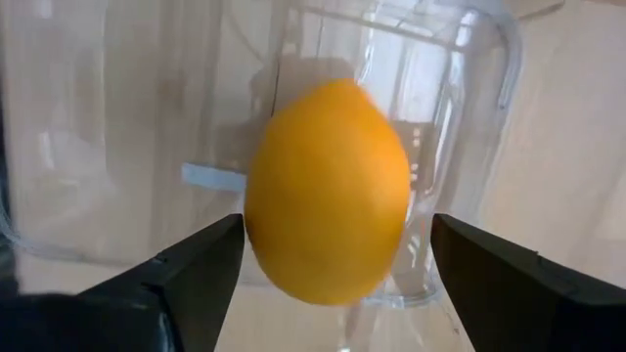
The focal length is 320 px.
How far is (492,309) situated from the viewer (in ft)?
0.260

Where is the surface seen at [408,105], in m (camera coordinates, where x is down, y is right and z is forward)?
(-0.032, 0.044, 0.140)

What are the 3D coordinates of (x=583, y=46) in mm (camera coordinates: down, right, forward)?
(-54, 113, 130)

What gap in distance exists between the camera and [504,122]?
139mm

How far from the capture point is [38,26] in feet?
0.447

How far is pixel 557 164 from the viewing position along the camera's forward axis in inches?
5.62

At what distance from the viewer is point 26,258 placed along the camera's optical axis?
16.3 cm

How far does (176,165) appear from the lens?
0.151 m

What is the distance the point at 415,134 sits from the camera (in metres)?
0.143

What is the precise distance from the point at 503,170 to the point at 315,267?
10.2 cm

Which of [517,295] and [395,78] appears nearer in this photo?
[517,295]

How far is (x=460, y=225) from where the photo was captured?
0.095m

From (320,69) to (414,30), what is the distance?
1.68 inches

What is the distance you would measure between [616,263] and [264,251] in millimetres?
172

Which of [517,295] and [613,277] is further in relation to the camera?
[613,277]

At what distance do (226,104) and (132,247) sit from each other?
89mm

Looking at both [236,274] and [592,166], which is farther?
[592,166]

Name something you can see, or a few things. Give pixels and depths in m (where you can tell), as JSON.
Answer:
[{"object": "clear plastic bin", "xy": [469, 116]}, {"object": "yellow lemon", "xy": [328, 191], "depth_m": 0.097}]
